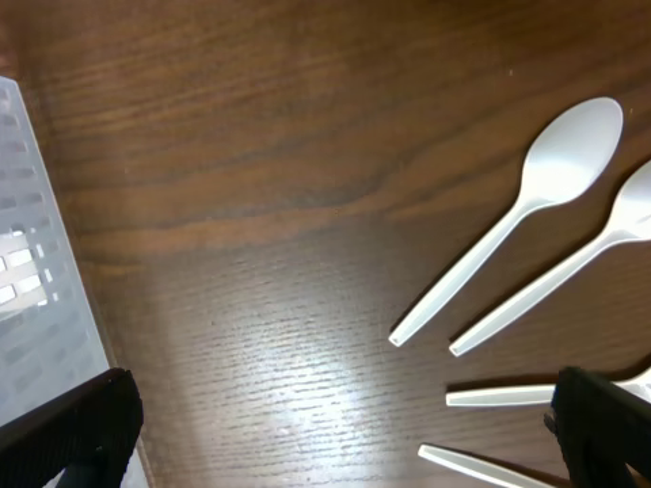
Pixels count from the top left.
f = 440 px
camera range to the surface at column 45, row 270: 23.1 centimetres
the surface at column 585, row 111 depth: 21.2 centimetres
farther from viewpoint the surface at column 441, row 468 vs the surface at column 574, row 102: The surface at column 441, row 468
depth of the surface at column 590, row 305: 23.4 centimetres
